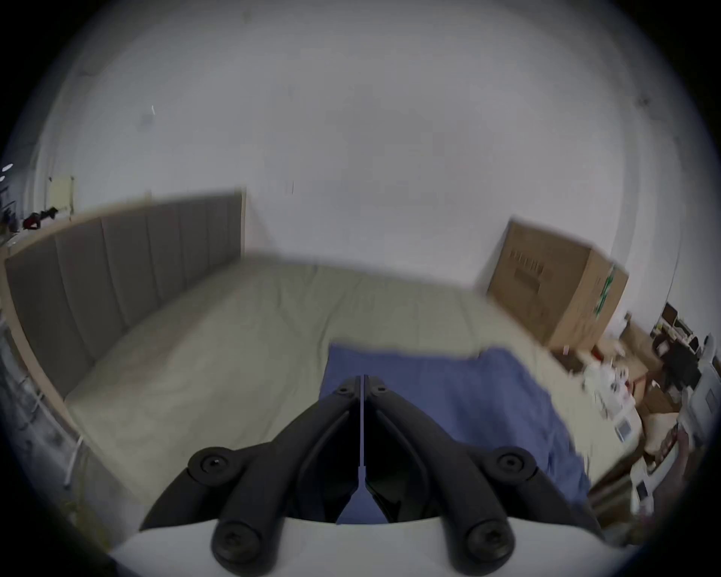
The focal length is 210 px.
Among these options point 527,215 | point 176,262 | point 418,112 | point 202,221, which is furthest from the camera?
point 527,215

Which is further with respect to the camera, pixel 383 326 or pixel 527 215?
pixel 527 215

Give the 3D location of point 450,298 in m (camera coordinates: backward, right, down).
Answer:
(-1.007, 0.449, 0.045)

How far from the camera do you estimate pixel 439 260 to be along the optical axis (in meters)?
1.155

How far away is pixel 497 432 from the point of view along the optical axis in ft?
1.117

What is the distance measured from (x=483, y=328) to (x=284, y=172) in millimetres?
1198

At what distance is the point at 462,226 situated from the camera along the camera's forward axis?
1.070 meters

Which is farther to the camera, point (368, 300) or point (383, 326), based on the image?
point (368, 300)

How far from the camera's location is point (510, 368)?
1.711 feet

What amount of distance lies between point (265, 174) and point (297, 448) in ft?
4.039

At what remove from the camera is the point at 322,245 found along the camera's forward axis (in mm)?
1128

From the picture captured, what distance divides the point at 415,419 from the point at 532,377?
0.731m

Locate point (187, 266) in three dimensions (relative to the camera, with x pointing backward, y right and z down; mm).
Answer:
(-639, -662, -86)

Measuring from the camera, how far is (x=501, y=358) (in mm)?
551

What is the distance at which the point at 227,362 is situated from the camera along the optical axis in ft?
1.373

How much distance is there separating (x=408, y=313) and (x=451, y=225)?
0.609 m

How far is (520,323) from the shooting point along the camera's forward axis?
86.9 cm

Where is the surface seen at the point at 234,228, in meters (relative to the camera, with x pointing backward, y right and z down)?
(-0.943, -0.647, -0.311)

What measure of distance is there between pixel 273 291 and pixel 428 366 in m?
0.601

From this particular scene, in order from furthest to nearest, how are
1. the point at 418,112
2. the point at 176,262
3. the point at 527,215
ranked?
the point at 527,215 → the point at 418,112 → the point at 176,262

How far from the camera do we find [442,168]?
0.948 m

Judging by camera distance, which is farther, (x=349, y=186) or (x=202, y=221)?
(x=349, y=186)

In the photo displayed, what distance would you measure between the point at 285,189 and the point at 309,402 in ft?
3.349
